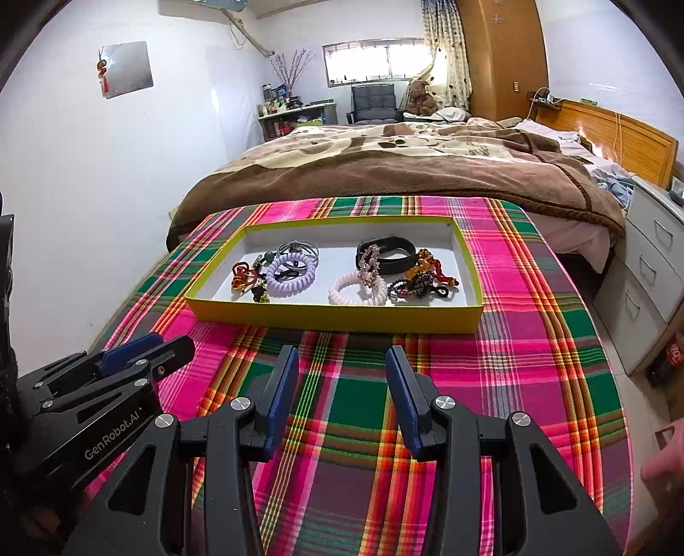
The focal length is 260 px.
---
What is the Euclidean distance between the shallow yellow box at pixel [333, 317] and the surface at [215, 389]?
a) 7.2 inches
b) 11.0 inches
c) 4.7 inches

c) 4.7 inches

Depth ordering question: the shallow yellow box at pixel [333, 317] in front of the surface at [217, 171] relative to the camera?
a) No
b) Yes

b) Yes

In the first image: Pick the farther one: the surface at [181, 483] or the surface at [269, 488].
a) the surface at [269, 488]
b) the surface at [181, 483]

a) the surface at [269, 488]

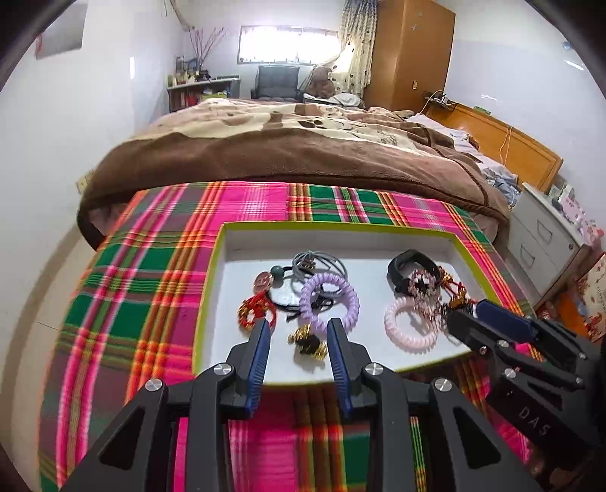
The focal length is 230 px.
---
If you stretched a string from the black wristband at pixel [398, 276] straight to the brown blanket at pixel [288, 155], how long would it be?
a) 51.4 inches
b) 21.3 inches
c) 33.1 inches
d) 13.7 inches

b) 21.3 inches

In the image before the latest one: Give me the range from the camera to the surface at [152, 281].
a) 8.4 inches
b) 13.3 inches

b) 13.3 inches

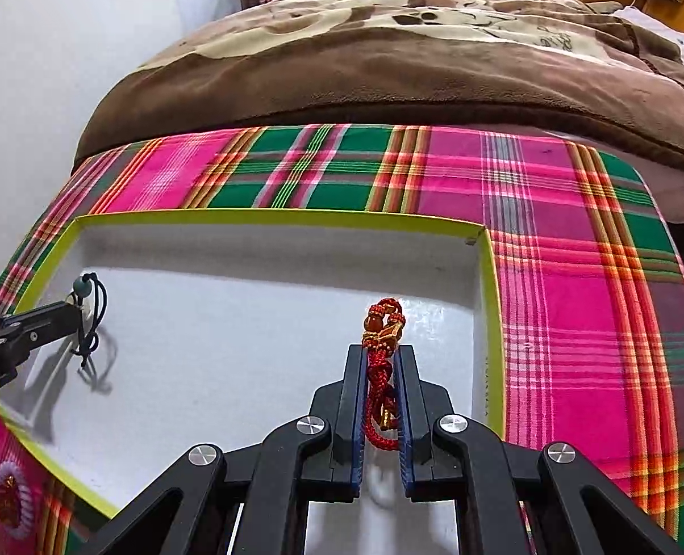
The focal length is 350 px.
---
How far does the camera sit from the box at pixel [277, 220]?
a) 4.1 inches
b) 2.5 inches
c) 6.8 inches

c) 6.8 inches

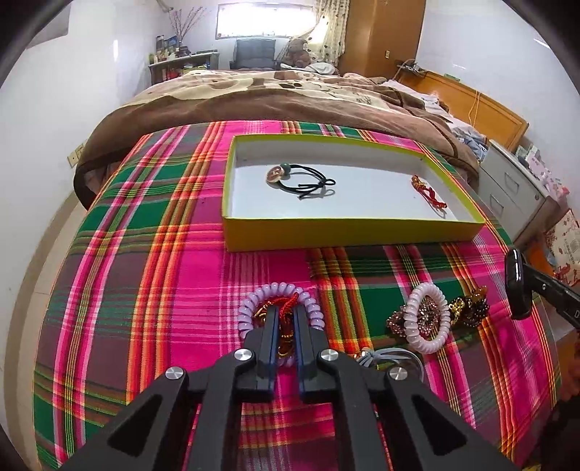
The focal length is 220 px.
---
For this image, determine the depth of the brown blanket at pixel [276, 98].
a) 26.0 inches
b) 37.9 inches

a) 26.0 inches

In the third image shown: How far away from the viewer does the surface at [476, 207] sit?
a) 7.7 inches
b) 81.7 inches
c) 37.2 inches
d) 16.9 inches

a) 7.7 inches

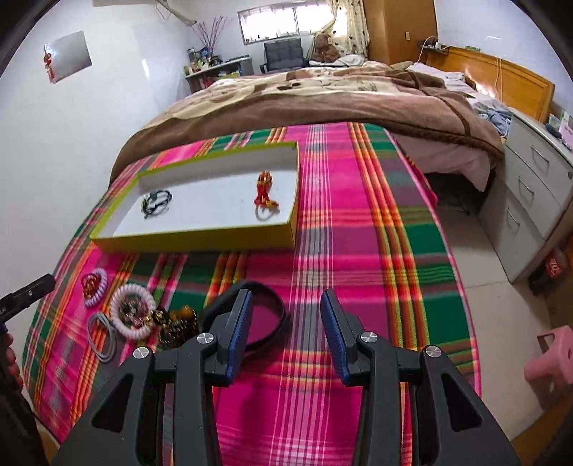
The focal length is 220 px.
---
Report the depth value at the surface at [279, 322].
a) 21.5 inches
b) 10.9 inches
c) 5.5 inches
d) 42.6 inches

c) 5.5 inches

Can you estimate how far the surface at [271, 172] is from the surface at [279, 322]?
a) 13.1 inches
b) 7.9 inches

b) 7.9 inches

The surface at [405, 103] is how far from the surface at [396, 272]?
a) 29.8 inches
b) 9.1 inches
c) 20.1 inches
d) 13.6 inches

a) 29.8 inches

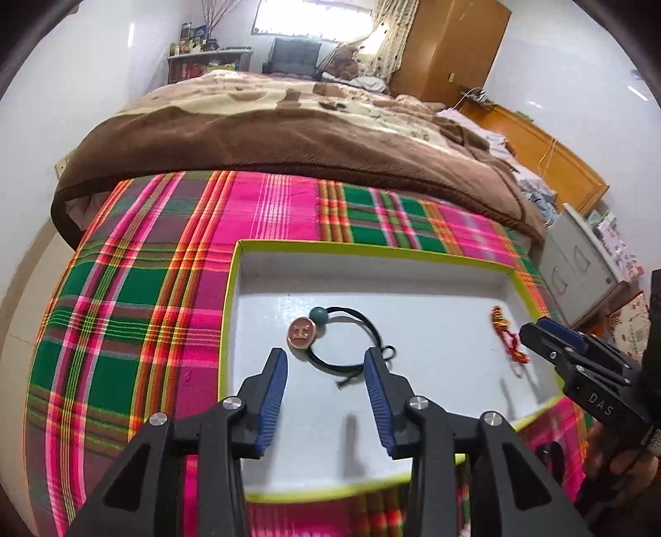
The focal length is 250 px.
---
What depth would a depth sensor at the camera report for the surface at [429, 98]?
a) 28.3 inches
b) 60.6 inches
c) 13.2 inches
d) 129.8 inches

b) 60.6 inches

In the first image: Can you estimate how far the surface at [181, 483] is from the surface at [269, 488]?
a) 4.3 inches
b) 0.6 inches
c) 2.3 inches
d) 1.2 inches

a) 4.3 inches

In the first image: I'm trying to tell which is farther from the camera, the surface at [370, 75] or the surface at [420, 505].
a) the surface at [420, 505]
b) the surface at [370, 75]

b) the surface at [370, 75]

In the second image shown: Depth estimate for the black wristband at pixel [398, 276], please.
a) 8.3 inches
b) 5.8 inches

a) 8.3 inches

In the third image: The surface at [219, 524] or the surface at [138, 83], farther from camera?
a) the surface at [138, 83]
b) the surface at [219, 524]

a) the surface at [138, 83]

